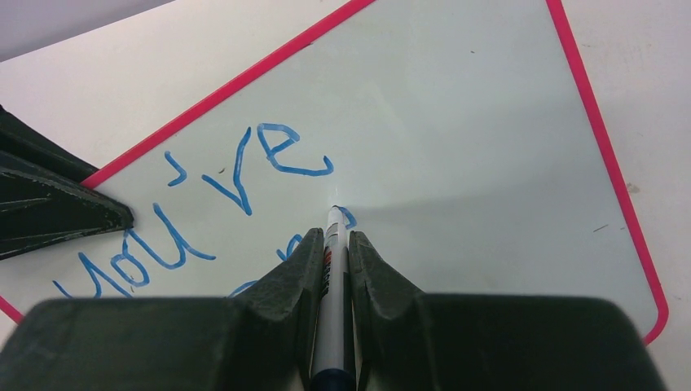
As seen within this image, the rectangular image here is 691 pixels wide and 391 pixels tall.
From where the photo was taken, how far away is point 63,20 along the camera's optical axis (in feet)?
1.909

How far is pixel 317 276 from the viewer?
9.8 centimetres

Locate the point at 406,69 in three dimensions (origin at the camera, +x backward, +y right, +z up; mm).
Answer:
(-167, 30, 59)

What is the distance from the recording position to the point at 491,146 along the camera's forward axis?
180mm

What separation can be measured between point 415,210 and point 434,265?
0.038m

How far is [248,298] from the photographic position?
2.98 inches

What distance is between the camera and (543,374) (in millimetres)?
29

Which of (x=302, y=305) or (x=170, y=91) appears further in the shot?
(x=170, y=91)

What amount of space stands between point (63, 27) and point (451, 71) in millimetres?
715

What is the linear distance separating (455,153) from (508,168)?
1.19 inches

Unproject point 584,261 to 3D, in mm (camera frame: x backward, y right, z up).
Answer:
(-208, 144, -40)

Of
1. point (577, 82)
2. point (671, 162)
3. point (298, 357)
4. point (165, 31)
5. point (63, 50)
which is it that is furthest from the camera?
point (63, 50)

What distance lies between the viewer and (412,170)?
184mm

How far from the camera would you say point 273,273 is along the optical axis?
9.5 centimetres

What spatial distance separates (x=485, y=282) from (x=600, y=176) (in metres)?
0.085

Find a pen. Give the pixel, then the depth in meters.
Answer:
(332, 277), 0.112 meters

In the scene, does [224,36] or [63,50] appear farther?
[63,50]

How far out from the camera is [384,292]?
0.080 m
